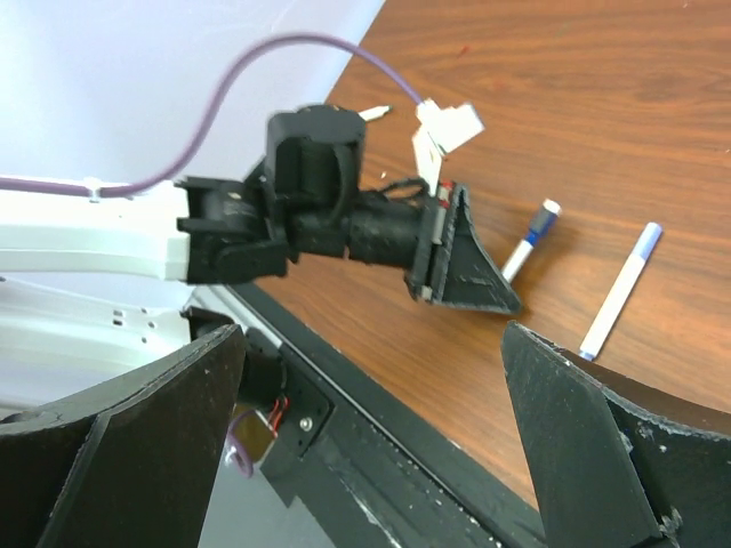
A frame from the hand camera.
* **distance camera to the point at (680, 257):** 34.1 cm.
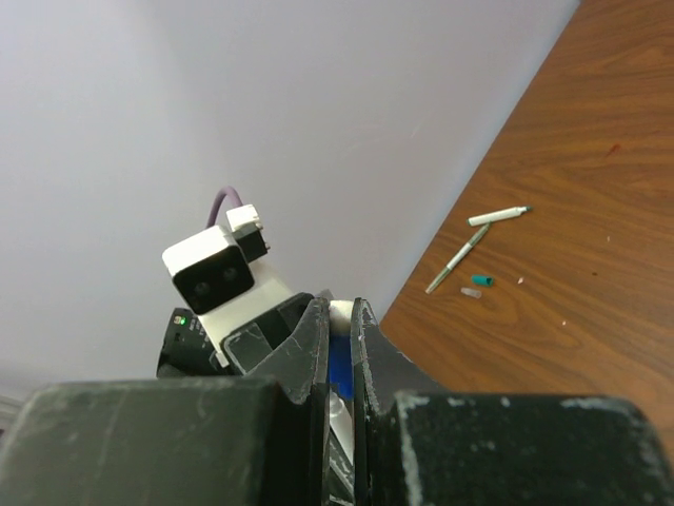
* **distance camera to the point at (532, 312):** 48.1 cm.
